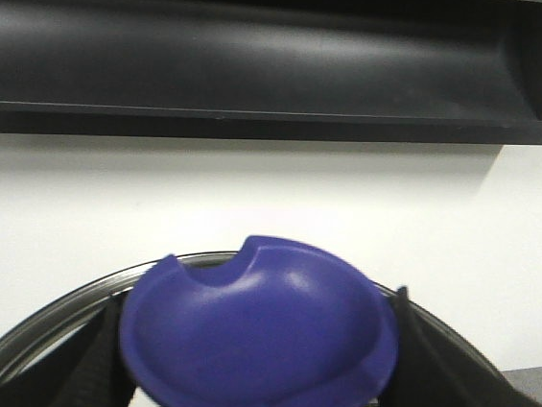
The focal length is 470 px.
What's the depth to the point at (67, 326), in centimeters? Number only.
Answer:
18.4
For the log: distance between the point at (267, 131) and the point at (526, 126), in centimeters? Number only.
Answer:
23.1
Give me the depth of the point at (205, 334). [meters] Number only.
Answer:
0.112
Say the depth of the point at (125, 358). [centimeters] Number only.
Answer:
9.8
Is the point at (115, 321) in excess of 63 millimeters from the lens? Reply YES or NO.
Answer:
YES
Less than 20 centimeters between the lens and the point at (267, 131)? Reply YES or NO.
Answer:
NO
